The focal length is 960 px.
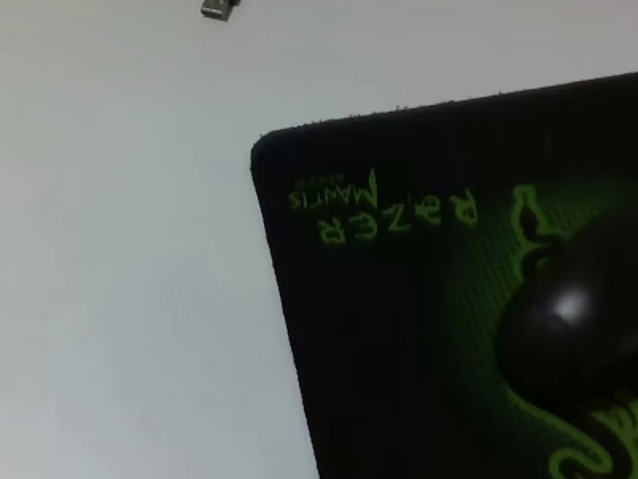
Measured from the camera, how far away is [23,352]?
389mm

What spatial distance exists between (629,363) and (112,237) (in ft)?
0.717

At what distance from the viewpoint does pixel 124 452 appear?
0.366 metres

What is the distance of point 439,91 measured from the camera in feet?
1.546

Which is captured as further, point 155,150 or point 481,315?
point 155,150

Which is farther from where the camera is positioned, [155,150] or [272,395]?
[155,150]

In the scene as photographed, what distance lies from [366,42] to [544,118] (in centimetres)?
9.5

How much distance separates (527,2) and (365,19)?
0.273 ft

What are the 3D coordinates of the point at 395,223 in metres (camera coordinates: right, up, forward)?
(0.033, 0.007, 0.426)

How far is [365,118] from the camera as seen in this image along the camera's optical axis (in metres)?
0.460

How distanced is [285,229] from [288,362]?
6.4 cm

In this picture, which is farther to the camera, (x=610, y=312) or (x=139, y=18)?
(x=139, y=18)

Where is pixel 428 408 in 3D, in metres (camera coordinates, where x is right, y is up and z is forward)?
(0.043, -0.066, 0.377)

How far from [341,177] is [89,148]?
0.118 meters

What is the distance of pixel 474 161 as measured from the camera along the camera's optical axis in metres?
0.447

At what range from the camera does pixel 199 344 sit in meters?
0.392

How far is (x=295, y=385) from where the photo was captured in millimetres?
382

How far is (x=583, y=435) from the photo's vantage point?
1.221 feet

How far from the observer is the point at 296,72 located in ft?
1.564

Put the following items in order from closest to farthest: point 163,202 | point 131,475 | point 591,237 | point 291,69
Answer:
point 131,475 → point 591,237 → point 163,202 → point 291,69

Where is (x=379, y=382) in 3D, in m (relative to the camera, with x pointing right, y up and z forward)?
(0.024, -0.057, 0.382)

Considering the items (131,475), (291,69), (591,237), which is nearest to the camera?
(131,475)

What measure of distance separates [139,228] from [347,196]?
0.308ft
